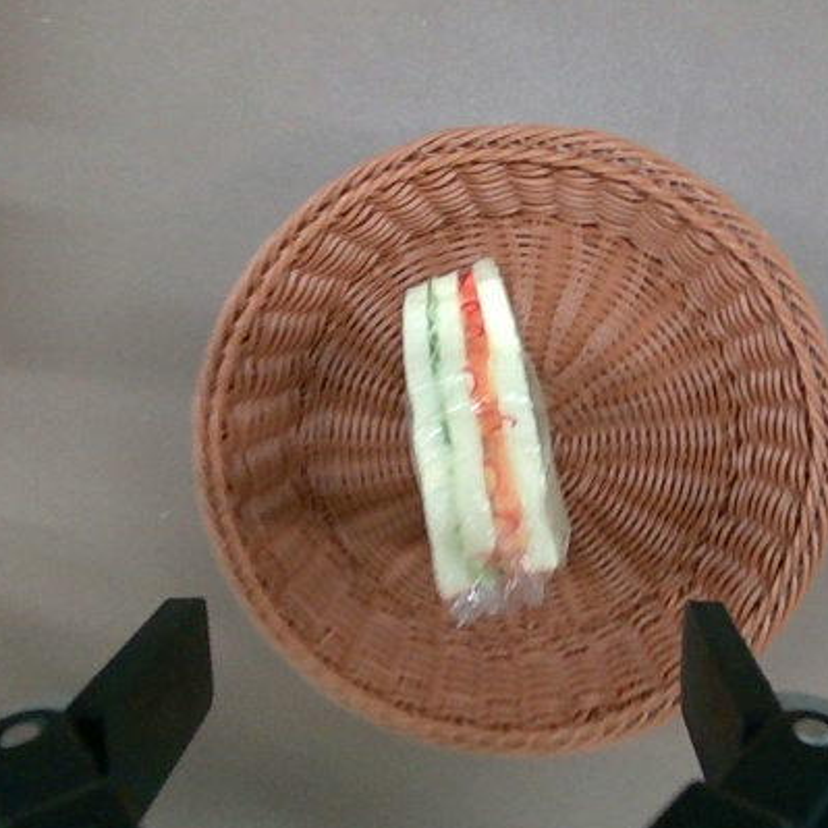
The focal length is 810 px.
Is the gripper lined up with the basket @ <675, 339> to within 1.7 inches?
Nope
